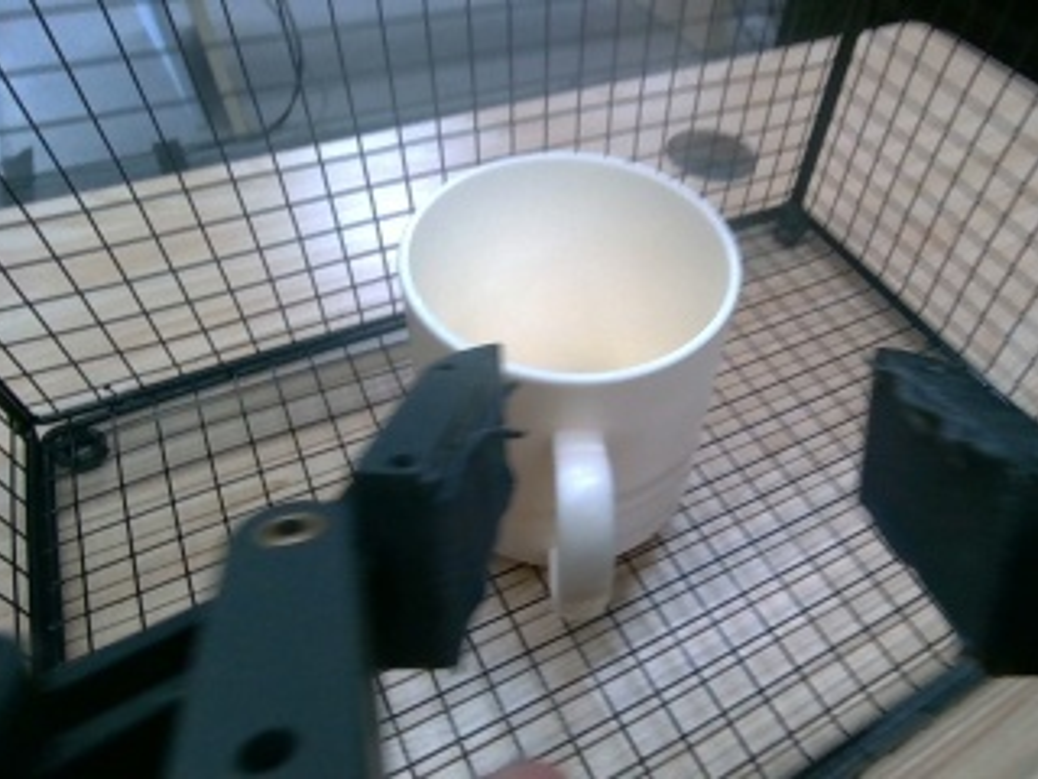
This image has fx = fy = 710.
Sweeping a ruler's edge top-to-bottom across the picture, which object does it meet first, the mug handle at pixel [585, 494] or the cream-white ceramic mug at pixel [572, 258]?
the cream-white ceramic mug
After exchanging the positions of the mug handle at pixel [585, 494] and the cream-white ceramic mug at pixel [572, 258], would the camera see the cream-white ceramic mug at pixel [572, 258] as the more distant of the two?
no
